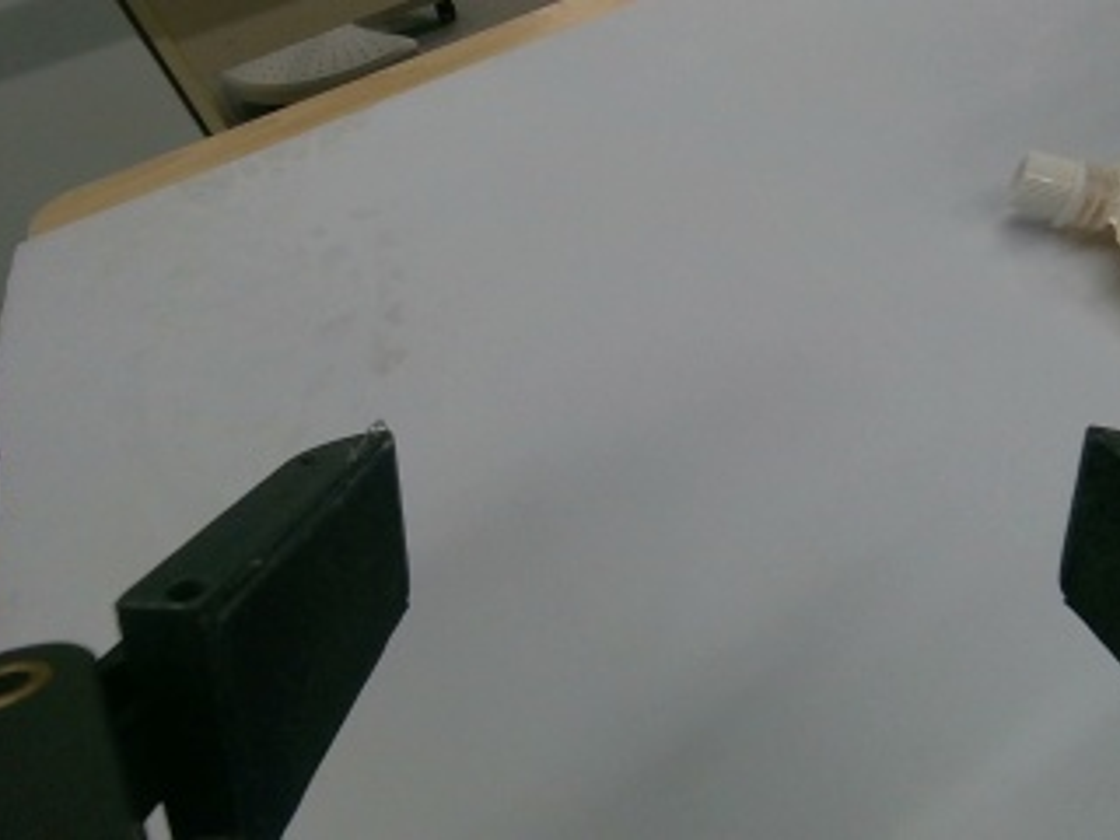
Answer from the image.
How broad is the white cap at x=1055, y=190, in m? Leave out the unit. 0.024
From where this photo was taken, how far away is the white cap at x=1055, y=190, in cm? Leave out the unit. 22.4
